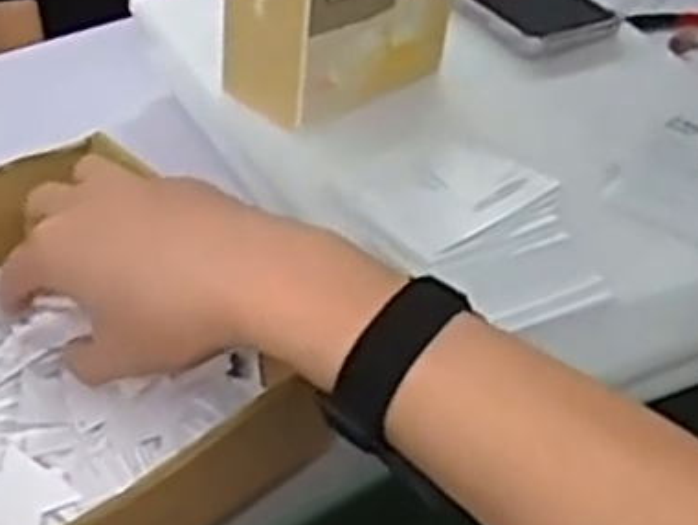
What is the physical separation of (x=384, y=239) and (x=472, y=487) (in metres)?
0.180

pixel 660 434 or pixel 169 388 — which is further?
pixel 169 388

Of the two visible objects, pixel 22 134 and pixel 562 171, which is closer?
pixel 562 171

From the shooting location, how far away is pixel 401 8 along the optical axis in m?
0.706

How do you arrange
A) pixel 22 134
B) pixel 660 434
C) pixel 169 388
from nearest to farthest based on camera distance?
pixel 660 434 < pixel 169 388 < pixel 22 134

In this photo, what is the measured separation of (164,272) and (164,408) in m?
0.120

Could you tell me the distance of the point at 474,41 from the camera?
2.620 feet

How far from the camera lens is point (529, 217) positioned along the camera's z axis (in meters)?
0.628

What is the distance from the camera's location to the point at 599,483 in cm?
42.6

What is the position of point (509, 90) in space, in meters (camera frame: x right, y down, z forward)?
(0.096, -0.104, 0.760)

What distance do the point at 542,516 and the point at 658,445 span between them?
0.149 feet

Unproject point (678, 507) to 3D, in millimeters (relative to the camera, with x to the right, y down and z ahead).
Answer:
(103, 77, 416)

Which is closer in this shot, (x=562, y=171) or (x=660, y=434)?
(x=660, y=434)

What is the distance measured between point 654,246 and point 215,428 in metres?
0.254

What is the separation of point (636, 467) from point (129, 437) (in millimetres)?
241

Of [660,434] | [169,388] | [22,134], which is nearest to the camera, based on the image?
[660,434]

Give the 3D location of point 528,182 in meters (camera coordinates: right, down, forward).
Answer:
(0.089, -0.041, 0.642)

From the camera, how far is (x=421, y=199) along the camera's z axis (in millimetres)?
627

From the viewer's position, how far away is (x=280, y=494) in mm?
621

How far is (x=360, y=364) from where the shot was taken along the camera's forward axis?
455 millimetres

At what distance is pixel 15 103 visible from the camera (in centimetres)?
83.6

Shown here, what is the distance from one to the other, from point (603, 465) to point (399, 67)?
35.8 centimetres

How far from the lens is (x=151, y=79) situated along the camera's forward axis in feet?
2.669
